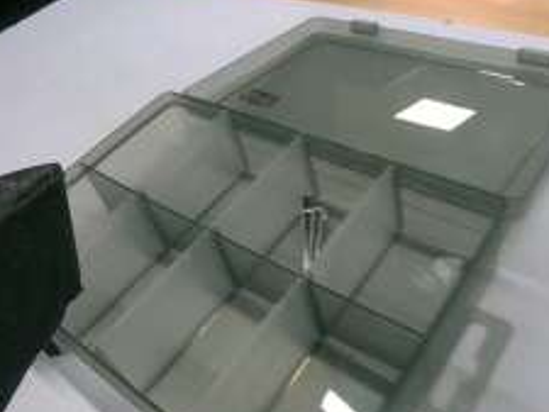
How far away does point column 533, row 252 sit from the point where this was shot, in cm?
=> Roughly 22.3 centimetres.
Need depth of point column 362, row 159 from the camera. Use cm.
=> It's 22.8 centimetres away.
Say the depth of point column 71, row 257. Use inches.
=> Around 3.5 inches.
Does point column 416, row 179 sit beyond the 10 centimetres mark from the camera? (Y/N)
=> Y
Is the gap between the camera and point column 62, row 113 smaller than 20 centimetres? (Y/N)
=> N
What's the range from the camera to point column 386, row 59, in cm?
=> Roughly 33.1 centimetres from the viewpoint.
